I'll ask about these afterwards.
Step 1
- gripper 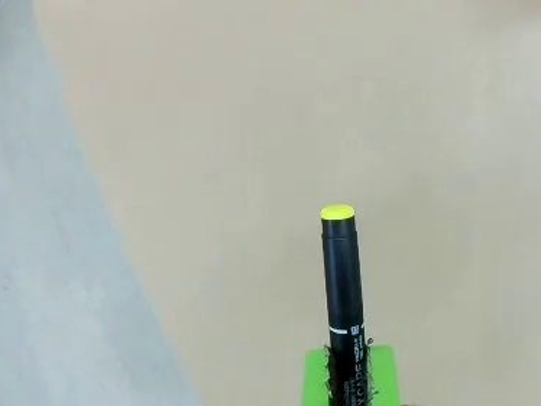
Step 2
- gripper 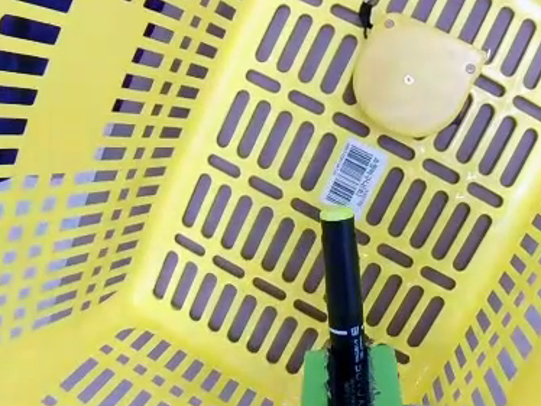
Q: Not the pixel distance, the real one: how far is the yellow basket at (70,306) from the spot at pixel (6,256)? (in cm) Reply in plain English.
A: My estimate is 7.6 cm.
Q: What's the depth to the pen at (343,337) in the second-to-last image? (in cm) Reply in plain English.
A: It's 13.6 cm away.
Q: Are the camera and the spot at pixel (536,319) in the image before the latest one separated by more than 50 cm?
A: No.
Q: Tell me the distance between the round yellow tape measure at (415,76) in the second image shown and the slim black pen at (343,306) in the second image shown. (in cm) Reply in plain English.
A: About 15.4 cm.
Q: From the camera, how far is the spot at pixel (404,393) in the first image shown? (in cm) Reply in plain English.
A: About 41.0 cm.
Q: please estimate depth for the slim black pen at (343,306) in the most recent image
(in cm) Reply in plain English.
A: 13.4 cm from the camera.
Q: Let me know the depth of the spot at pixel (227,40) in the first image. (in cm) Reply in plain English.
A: It's 40.5 cm away.
